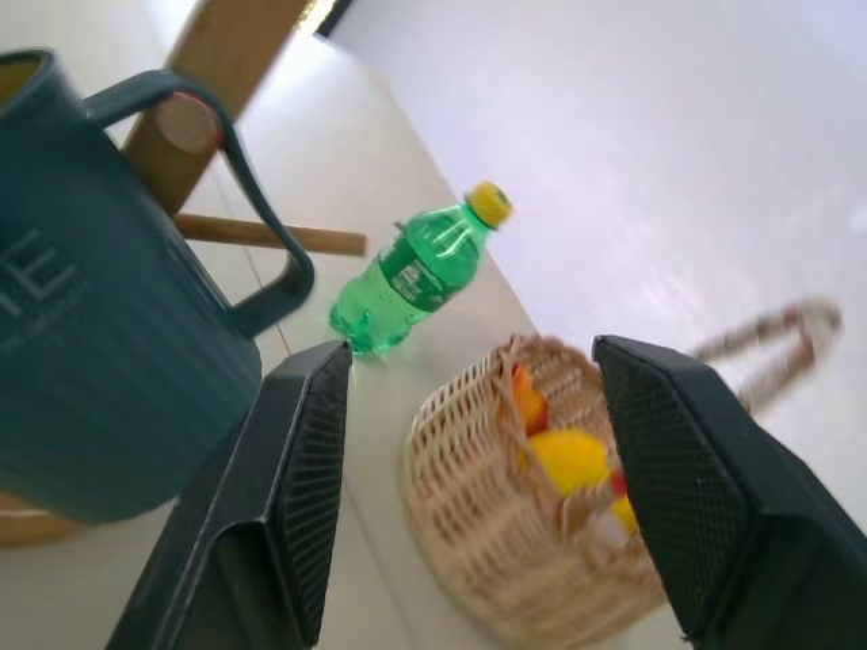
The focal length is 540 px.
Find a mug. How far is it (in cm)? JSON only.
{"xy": [130, 366], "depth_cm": 13.2}
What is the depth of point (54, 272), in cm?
11.1
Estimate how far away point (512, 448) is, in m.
0.29
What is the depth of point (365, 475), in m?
0.34
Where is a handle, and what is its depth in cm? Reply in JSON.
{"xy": [128, 98], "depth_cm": 12.6}
